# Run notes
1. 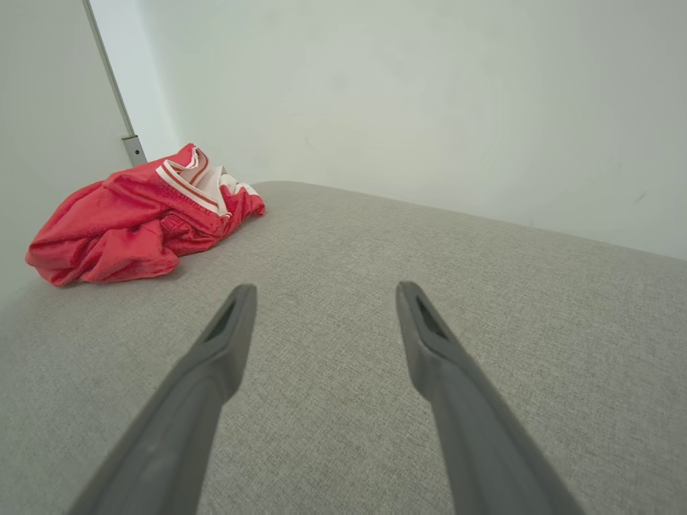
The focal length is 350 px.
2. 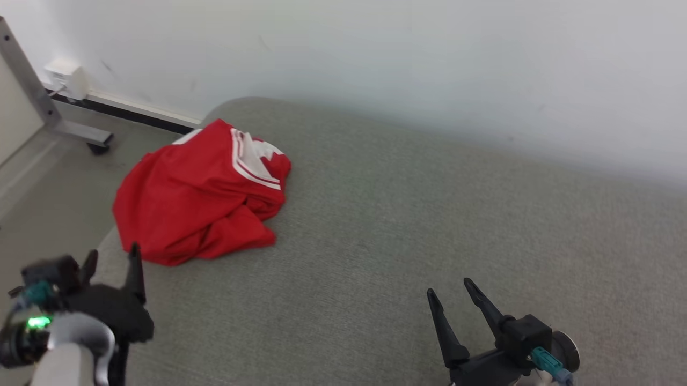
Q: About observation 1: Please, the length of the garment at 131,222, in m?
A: 0.238 metres
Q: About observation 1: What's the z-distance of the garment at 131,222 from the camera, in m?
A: 0.357 metres
